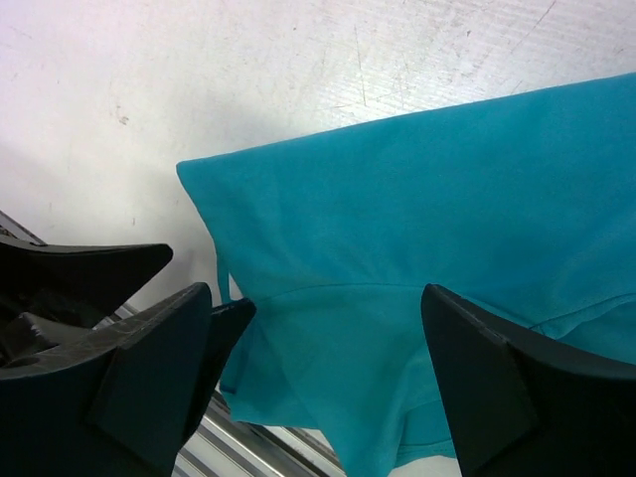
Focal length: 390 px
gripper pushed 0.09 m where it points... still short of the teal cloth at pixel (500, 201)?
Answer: No.
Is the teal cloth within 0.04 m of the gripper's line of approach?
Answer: No.
